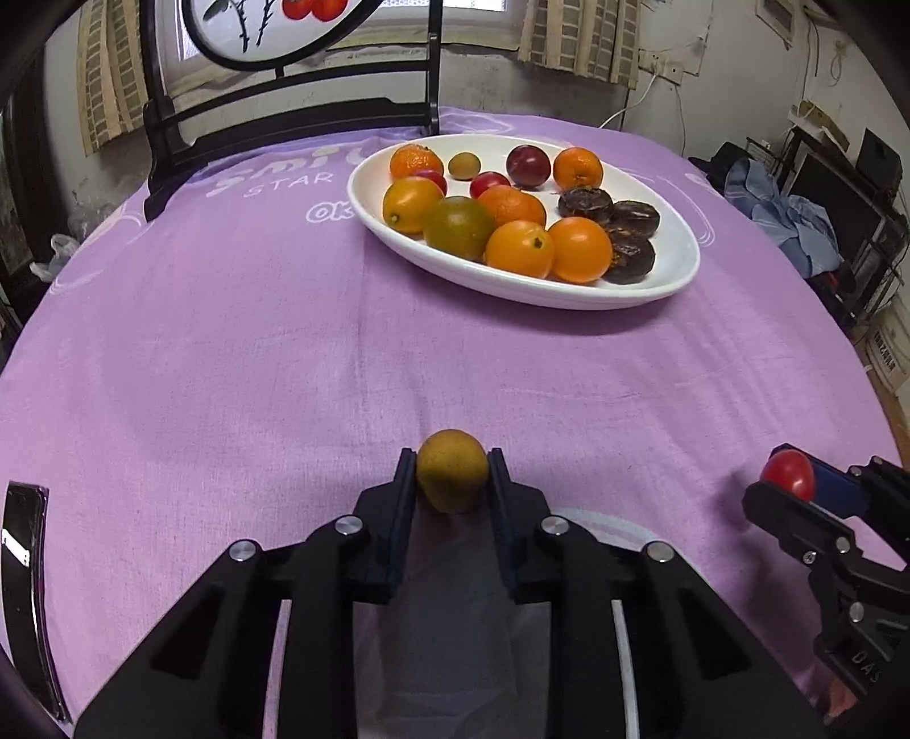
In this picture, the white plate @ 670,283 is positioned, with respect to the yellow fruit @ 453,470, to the right.
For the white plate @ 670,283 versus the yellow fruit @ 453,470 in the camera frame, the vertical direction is up.
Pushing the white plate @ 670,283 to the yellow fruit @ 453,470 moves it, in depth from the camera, closer
